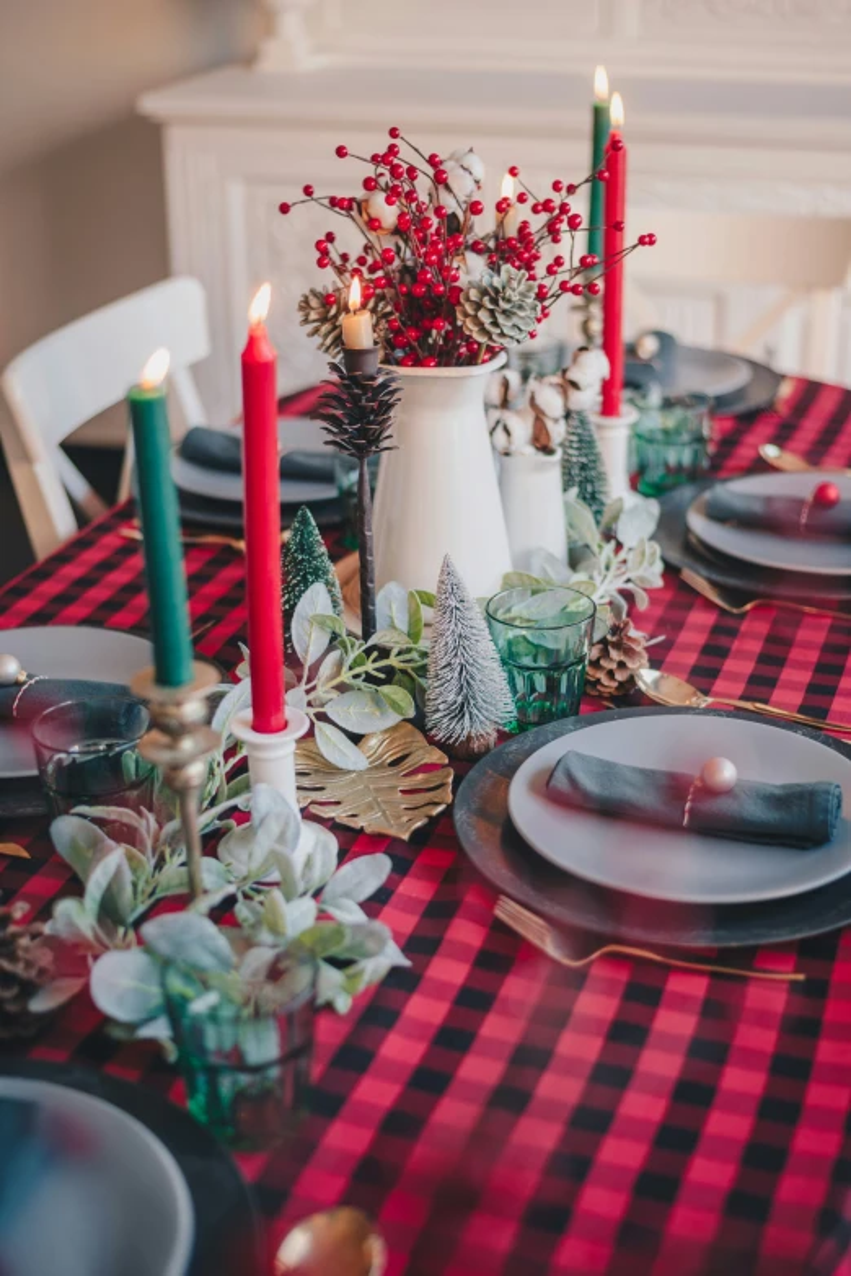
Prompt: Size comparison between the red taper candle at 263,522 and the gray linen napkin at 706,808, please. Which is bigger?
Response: The red taper candle

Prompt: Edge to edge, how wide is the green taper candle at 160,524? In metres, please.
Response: 0.02 m

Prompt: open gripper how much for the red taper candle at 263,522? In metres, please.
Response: 0.02 m

